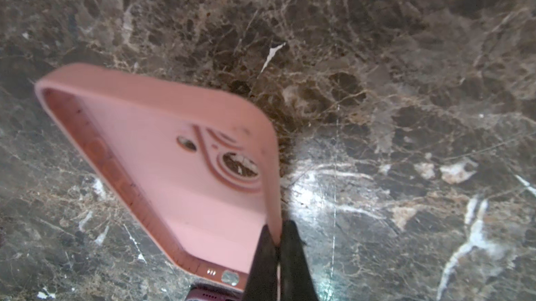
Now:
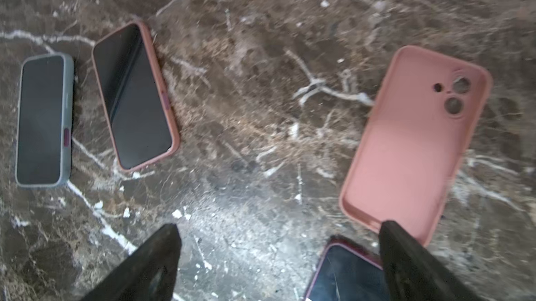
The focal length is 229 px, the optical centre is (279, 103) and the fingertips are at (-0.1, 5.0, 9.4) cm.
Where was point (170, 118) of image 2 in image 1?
out of view
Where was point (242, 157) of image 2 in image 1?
[64, 230]
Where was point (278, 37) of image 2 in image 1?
[12, 65]
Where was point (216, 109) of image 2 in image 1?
[6, 184]
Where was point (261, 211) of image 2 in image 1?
[114, 277]
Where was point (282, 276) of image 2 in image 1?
out of view
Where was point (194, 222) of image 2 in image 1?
[61, 299]
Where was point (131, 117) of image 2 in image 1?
out of view
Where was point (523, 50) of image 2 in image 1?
out of view
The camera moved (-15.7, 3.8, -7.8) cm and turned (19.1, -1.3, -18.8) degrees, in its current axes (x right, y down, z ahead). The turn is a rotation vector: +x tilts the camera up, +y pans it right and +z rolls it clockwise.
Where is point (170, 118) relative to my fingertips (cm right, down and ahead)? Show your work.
Same point in image 1: out of view, so can't triangulate
Depth by eye ≈ 24.4 cm
Right of the camera = (x - centre x) * depth / focal length = (170 - 279) * 24.4 / 229 = -11.6 cm
Down from the camera = (y - centre y) * depth / focal length = (118 - 103) * 24.4 / 229 = 1.6 cm
Offset = (right, down, depth) - fingertips = (-11.6, 1.6, 24.4) - (-0.1, 5.0, 9.4) = (-11.5, -3.4, 15.0) cm
Between the fingers? no
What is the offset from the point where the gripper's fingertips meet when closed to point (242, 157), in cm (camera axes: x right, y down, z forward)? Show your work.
Same point in image 1: (64, 230)
Lens distortion: small
With the camera's turn undone = (64, 230) rotated by (-19.1, 1.3, 18.8) degrees = (-20, 247)
Disparity in x = -20 - 242 = -262 px
Pixels from centre = -20 - 279 = -299 px
Depth = (focal length * move right - pixels from centre * move ahead) / disparity = (229 * (-15.7) - (-299) * (-7.8)) / (-262) = (-3595.3 - 2332.2) / (-262) = -5927.5 / (-262) = 22.6 cm
Right of the camera ≈ -3.7 cm
Down from the camera ≈ 4.9 cm
Offset = (right, down, depth) - fingertips = (-3.7, 4.9, 22.6) - (-0.1, 5.0, 9.4) = (-3.6, -0.1, 13.2) cm
Between the fingers? no
